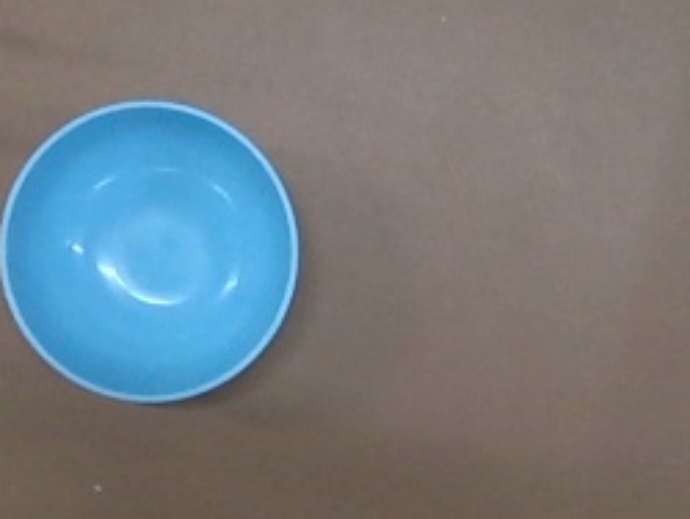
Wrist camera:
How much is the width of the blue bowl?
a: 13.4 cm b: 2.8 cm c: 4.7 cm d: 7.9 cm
a

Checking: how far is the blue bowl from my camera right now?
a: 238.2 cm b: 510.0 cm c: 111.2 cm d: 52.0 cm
d

